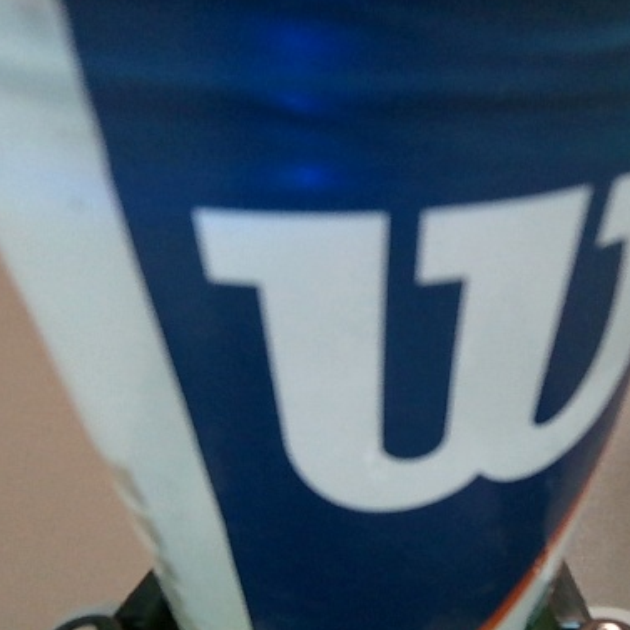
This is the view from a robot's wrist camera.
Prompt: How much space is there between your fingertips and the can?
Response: About 13.3 cm

